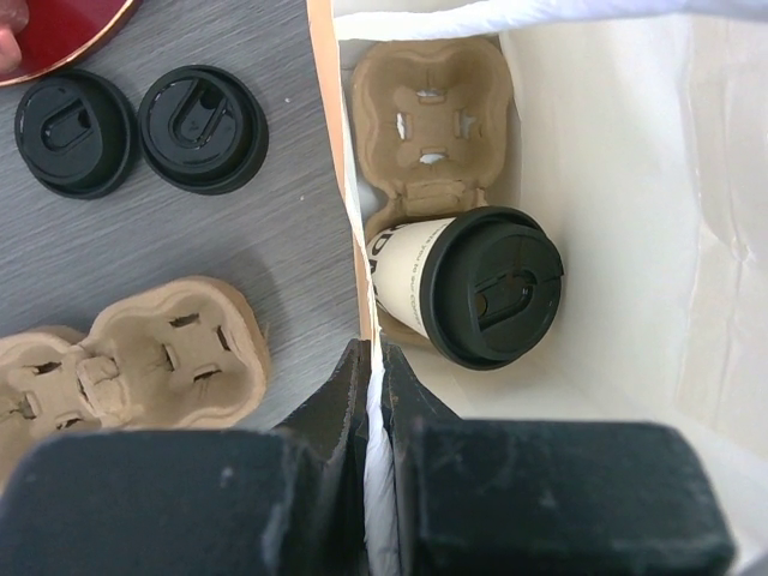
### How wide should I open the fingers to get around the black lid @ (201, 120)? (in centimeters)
around 8.4 centimeters

